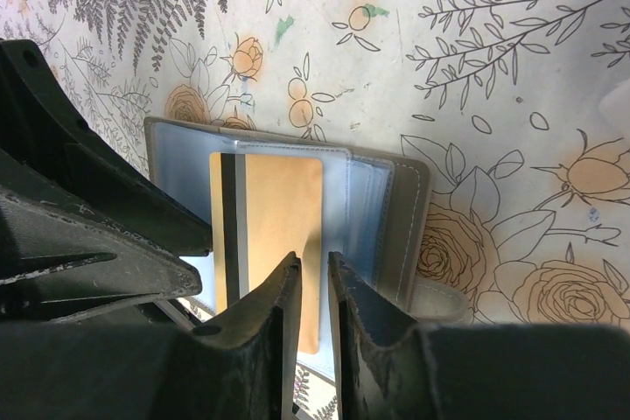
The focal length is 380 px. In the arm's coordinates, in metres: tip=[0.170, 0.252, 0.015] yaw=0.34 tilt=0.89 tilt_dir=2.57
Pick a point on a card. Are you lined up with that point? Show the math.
Card: pixel (279, 200)
Spot straight below the gripper: (320, 258)
Error right in the image ≈ -0.019 m
Error up in the image ≈ 0.022 m
Image right, in the arm's axes = (cos(yaw), sin(yaw)) = (cos(0.34), sin(0.34)) = (0.943, 0.333)
Image up, in the arm's axes = (-sin(yaw), cos(yaw)) = (-0.333, 0.943)
Move = error right · image right + error up · image up = -0.019 · (0.943, 0.333) + 0.022 · (-0.333, 0.943) = (-0.025, 0.014) m
New position = tip + move = (0.170, 0.252) + (-0.025, 0.014) = (0.145, 0.266) m
Length of the move = √((-0.025)² + 0.014²) = 0.029 m
Lined up (within 0.02 m)? 0.029 ≥ 0.02, so no
